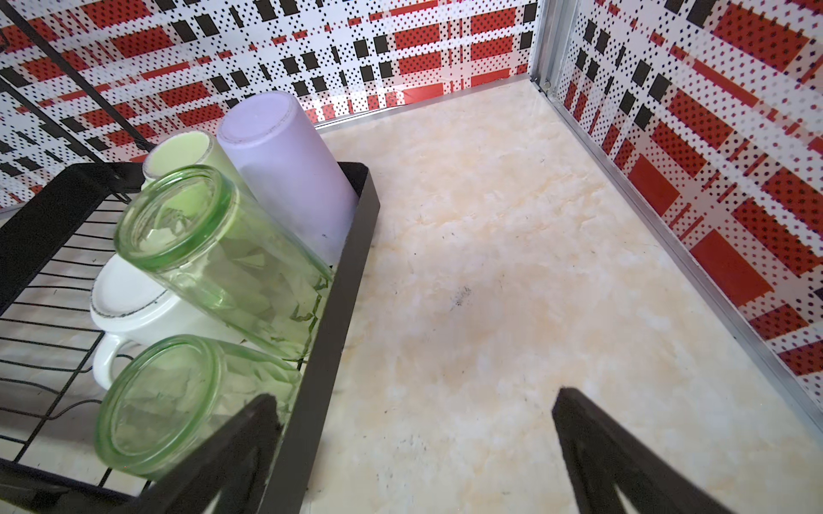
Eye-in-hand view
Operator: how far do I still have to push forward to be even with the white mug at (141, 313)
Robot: Approx. 9.6cm.
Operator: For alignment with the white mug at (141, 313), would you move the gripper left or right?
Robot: Left, judging by the image.
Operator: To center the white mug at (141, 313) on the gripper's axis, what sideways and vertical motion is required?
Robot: Go 19.0cm left and 3.6cm down.
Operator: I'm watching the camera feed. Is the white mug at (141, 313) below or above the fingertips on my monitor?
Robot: In the picture, the white mug at (141, 313) is above the fingertips.
